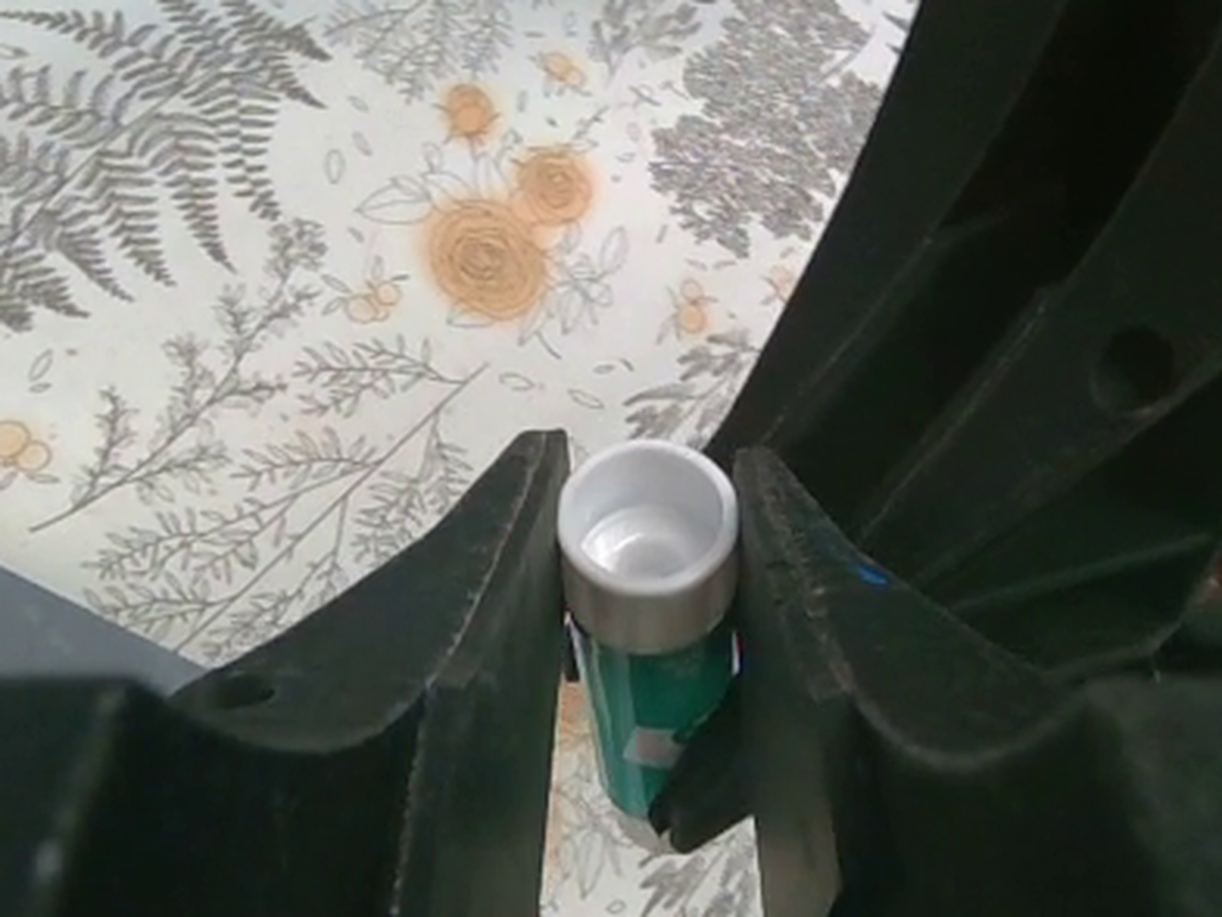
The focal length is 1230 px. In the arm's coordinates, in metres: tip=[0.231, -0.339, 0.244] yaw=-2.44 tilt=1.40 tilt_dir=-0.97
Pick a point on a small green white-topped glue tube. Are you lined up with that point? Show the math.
Small green white-topped glue tube: pixel (646, 509)
Going straight down, the gripper lands at: (241, 735)
Error right in the image ≈ -0.008 m (measured parallel to the ground, though from here the point appears right of the landing spot)
Error up in the image ≈ -0.011 m (measured parallel to the ground, though from here the point appears above the landing spot)
Image right, in the arm's axes = (cos(yaw), sin(yaw)) = (cos(-2.44), sin(-2.44)) = (-0.764, -0.645)
Image up, in the arm's axes = (-sin(yaw), cos(yaw)) = (0.645, -0.764)
Move = error right * image right + error up * image up = -0.008 * (-0.764, -0.645) + (-0.011) * (0.645, -0.764) = (-0.001, 0.014) m
Goal = tip + move = (0.231, -0.339) + (-0.001, 0.014) = (0.230, -0.325) m
Distance to move = sqrt((-0.001)^2 + 0.014^2) = 0.014 m
Lined up (within 0.02 m)? 0.014 < 0.02, so yes
